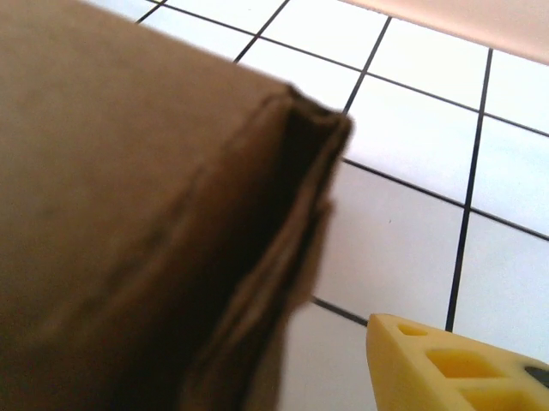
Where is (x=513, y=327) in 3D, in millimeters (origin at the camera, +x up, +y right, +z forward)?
(-64, 129, 182)

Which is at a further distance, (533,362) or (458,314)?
(458,314)

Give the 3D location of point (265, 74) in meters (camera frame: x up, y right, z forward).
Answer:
(0.101, -0.007, 0.255)

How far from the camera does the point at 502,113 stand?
272mm

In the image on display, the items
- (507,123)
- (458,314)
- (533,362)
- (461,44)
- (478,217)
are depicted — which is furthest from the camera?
(461,44)

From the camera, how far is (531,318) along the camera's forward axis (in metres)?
0.185

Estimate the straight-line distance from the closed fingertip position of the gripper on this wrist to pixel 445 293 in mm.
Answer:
135

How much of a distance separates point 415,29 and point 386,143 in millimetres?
160

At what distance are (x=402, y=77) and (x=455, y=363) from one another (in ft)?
0.878

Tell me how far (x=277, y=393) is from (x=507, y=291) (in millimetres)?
142

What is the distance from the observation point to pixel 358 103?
0.264 meters

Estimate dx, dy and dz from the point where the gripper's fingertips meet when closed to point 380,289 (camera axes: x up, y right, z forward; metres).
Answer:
(-0.010, 0.057, 0.094)

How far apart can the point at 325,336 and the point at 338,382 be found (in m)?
0.021

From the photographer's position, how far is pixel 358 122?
0.253m

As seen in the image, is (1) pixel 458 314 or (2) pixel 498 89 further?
(2) pixel 498 89

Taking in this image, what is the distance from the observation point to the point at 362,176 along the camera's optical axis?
22.7cm

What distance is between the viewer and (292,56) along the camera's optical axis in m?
0.288

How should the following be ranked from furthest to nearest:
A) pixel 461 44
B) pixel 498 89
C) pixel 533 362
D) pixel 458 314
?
1. pixel 461 44
2. pixel 498 89
3. pixel 458 314
4. pixel 533 362

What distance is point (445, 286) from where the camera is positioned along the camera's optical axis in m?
0.191

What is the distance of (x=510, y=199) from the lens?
22.7 centimetres

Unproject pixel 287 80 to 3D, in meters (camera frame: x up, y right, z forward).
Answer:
(0.100, 0.011, 0.265)

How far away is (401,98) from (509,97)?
9.7 centimetres

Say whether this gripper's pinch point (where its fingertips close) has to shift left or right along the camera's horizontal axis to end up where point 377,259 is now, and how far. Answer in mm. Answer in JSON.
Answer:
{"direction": "right", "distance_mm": 58}

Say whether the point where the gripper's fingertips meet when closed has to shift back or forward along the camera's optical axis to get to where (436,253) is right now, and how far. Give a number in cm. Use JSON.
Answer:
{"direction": "forward", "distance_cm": 10.8}

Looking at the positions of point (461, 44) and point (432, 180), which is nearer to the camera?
point (432, 180)

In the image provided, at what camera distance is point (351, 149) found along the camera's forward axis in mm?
239
